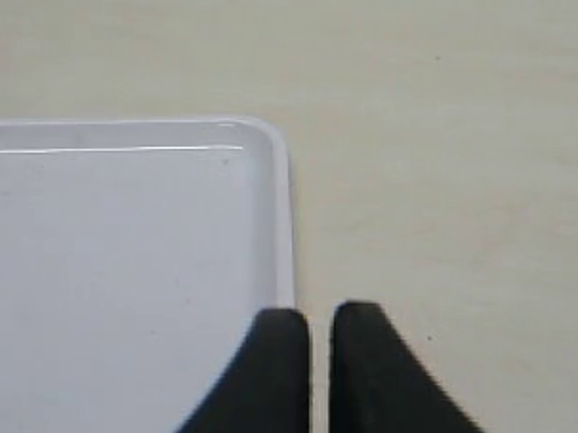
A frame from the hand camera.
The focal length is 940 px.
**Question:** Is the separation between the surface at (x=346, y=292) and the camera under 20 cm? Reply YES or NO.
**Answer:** NO.

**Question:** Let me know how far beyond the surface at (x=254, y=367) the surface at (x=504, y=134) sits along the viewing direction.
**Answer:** 39.9 cm.

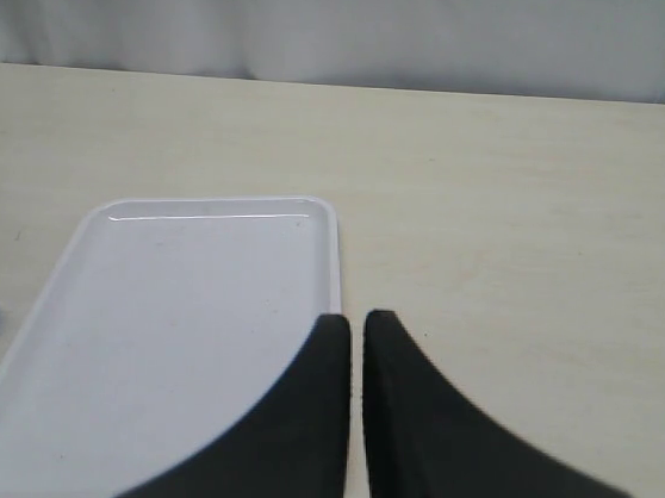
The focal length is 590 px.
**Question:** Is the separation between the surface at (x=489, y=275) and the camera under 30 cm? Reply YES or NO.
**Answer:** NO.

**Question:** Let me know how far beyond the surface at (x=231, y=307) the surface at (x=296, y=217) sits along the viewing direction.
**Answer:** 8.3 cm.

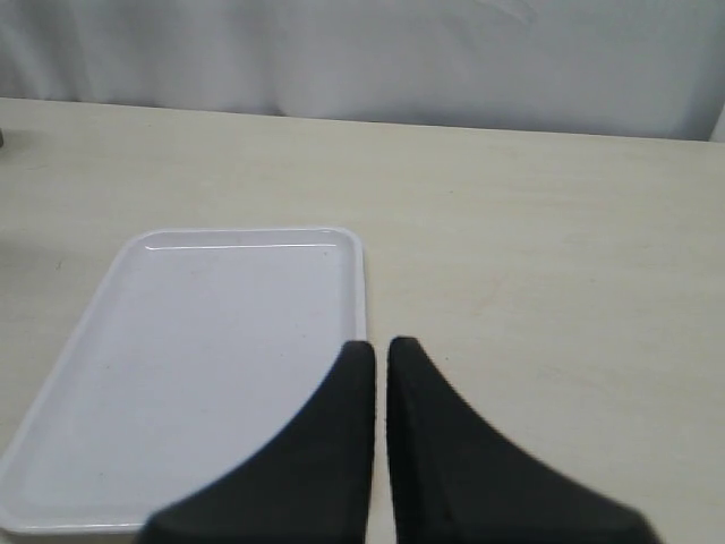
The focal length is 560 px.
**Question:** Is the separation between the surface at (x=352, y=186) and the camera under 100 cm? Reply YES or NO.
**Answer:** YES.

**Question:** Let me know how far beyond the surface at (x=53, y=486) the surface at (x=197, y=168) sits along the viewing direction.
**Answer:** 29.4 cm.

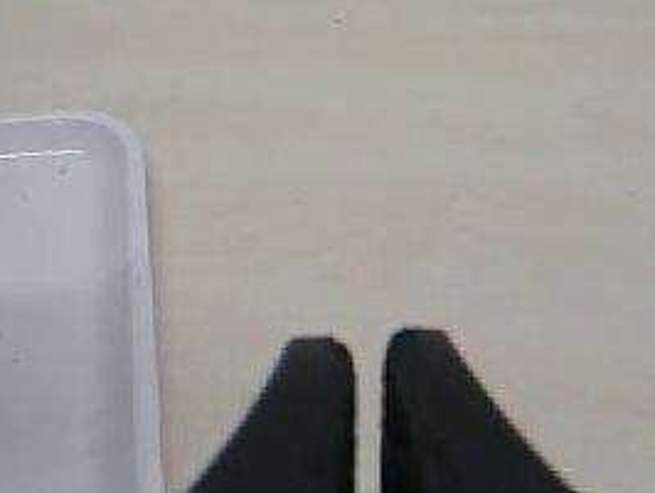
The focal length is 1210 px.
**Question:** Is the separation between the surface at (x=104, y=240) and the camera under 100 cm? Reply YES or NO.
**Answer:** YES.

